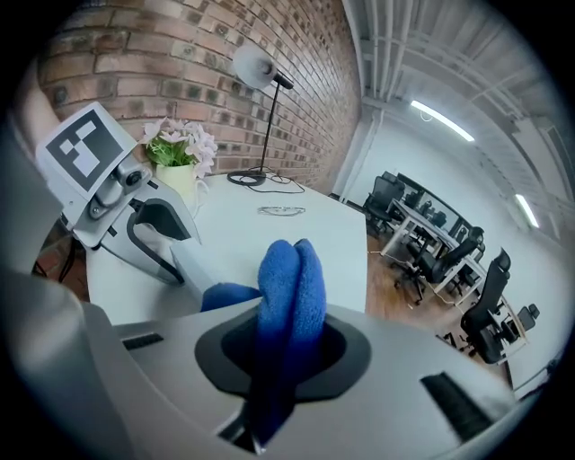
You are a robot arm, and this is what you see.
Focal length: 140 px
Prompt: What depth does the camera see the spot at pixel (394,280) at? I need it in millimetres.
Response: around 1467 mm

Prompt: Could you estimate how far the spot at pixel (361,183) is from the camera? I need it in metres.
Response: around 3.173 m

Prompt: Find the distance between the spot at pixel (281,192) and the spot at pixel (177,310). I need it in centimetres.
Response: around 47.7 cm

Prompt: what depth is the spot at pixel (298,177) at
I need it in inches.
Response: around 49.4 in

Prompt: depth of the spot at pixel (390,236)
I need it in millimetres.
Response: around 2660 mm

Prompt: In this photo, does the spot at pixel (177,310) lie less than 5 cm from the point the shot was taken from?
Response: no

